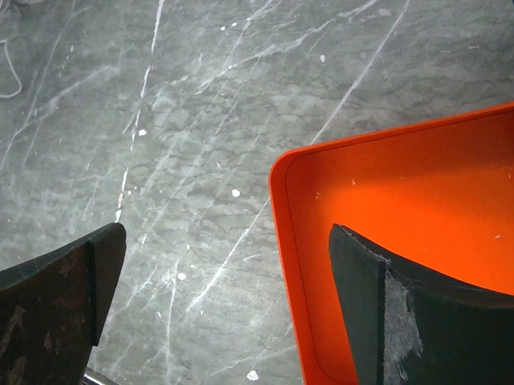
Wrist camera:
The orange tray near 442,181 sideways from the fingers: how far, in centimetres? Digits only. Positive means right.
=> 15.0
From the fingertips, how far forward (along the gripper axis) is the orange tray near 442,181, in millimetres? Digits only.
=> 84
